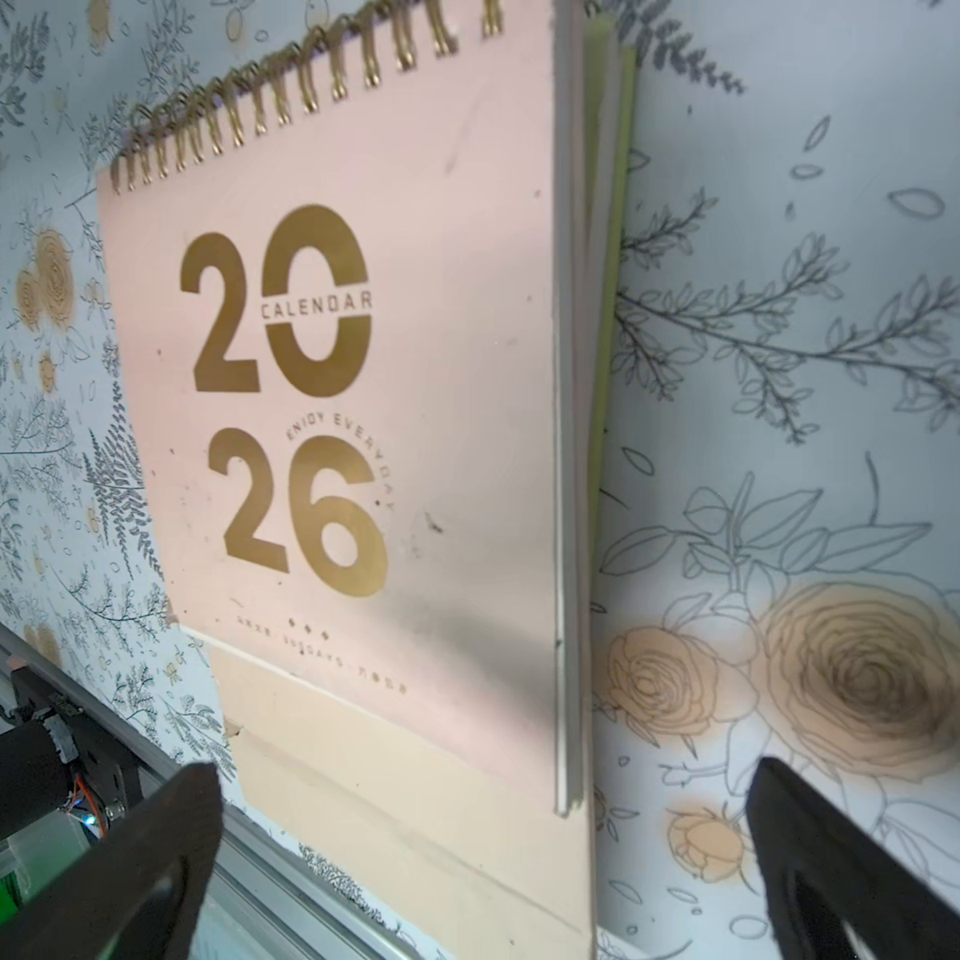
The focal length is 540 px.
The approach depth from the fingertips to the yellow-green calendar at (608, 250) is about 6.1 cm.
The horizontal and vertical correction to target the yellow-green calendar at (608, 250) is 2.7 cm to the right and 7.8 cm up.
